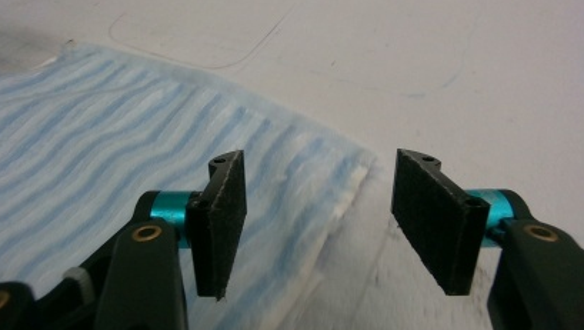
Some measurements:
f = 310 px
From the camera's viewpoint, is the point at (16, 152) closer in than the point at (203, 267)? True or false?
False
Depth of the point at (239, 297) from the viewer?
Approximately 0.133 m
Let me know the depth of the point at (119, 226).
Approximately 0.158 m
